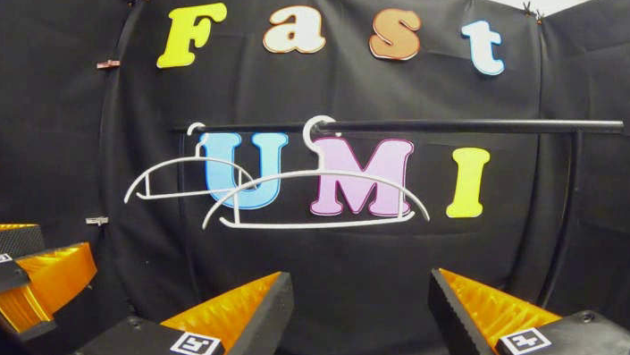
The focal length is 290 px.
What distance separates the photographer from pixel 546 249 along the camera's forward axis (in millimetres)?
820

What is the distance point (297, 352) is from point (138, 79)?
1460mm

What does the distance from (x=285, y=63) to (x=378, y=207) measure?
0.648 m

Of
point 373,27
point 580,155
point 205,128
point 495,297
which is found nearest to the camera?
point 495,297

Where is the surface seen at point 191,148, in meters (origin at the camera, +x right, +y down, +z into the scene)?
(-0.450, -0.104, 0.962)

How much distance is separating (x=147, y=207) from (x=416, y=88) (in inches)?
45.43

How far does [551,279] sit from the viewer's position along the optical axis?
0.741 feet

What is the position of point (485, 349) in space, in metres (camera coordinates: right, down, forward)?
(0.052, 0.068, 0.066)

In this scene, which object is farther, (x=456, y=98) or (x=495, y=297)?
(x=456, y=98)

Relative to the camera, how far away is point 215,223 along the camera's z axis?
98.6 cm

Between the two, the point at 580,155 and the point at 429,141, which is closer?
the point at 580,155

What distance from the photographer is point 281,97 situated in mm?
941

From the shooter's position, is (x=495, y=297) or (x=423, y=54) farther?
(x=423, y=54)

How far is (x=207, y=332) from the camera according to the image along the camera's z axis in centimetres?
9.5

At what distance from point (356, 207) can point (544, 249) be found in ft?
2.612

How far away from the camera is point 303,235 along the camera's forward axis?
96.5 cm

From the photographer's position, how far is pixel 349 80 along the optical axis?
3.050ft

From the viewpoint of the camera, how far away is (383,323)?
39.66 inches

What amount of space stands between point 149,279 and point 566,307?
1.690 m

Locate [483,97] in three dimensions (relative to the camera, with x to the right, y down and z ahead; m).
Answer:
(0.648, -0.340, 0.922)

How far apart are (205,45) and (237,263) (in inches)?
36.56

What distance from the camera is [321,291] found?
99.1 cm

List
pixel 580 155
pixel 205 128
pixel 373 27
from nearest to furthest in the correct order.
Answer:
pixel 580 155 → pixel 205 128 → pixel 373 27
